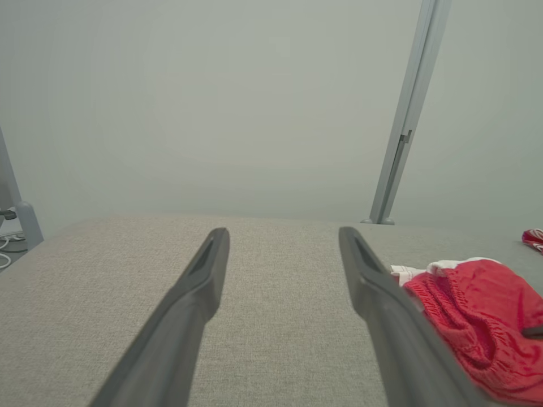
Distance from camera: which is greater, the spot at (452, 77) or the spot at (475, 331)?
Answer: The spot at (452, 77).
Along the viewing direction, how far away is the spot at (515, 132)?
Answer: Roughly 70.2 centimetres.
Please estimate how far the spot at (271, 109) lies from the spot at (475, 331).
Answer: Roughly 59.2 centimetres.
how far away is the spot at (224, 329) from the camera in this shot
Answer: Roughly 24.6 centimetres.
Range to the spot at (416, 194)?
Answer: Roughly 77.6 centimetres.
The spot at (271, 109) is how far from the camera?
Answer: Roughly 67.0 centimetres.
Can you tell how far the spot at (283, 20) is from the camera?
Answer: Roughly 60.1 centimetres.
